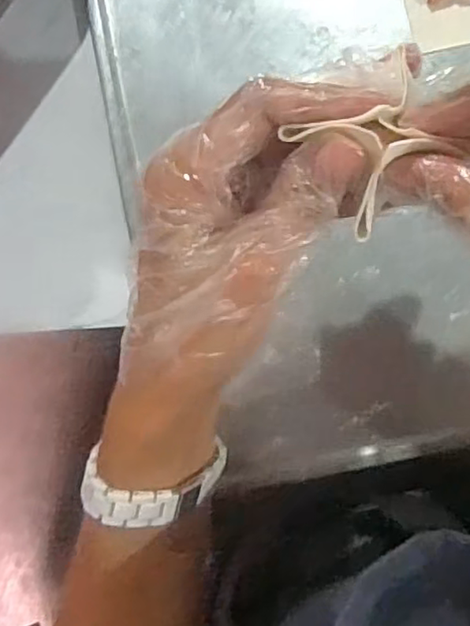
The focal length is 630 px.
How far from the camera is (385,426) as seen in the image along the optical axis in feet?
1.125

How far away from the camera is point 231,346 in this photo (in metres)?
0.218

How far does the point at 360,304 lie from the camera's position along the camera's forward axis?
0.343 meters

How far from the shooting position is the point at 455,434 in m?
0.335

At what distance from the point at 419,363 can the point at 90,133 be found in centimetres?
22.3

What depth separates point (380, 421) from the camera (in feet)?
1.127

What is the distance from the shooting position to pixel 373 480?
14.65 inches

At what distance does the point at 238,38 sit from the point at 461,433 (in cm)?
24.9

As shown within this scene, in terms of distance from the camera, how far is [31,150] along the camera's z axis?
0.368m

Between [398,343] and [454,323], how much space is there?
32mm

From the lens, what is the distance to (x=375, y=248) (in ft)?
1.103

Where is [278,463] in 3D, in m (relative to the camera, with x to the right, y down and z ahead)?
(0.026, 0.078, 0.354)

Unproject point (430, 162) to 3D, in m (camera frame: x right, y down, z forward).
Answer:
(0.061, -0.047, 0.186)

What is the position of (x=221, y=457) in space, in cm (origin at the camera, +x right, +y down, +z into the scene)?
(-0.4, 6.0, 28.4)

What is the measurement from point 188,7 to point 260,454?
25.1 centimetres

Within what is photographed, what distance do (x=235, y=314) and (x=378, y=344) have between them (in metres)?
0.154

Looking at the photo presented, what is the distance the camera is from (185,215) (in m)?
0.207

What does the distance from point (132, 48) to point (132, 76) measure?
1.6 centimetres
